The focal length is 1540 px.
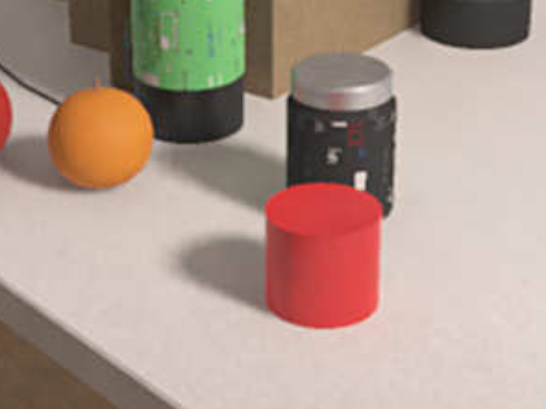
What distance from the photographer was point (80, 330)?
32.72 inches

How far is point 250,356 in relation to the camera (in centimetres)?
80.8

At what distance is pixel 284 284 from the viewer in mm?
829

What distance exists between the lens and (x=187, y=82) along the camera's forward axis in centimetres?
102.6

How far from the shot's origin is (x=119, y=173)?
96.1cm

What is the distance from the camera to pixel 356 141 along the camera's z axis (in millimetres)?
898

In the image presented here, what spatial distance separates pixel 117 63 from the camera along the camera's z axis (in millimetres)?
1109

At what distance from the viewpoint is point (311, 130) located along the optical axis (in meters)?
0.90

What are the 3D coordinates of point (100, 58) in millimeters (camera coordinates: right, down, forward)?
(-133, -113, 1191)

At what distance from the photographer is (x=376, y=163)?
91.1cm
